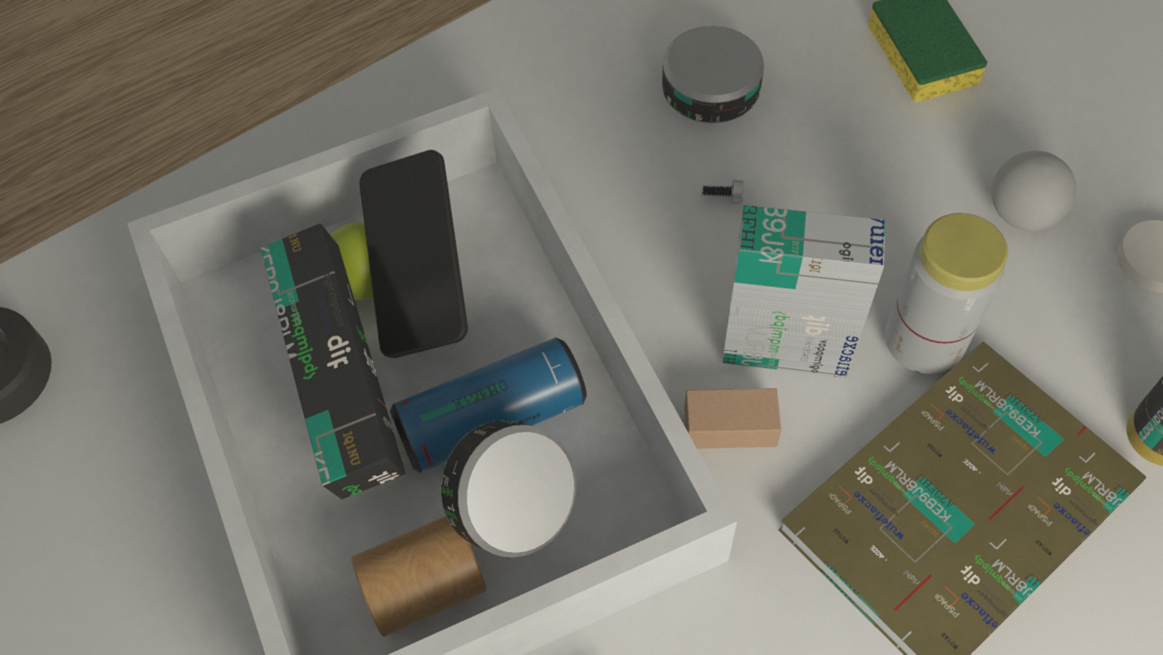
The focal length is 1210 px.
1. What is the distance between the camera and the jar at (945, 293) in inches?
31.8 inches.
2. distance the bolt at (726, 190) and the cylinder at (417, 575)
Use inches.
15.8 inches.
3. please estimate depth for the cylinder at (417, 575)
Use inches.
30.7 inches.
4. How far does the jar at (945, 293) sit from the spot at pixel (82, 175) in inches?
58.1 inches.
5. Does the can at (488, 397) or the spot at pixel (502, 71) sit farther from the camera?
The spot at pixel (502, 71).
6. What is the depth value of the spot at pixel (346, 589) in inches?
32.8 inches.
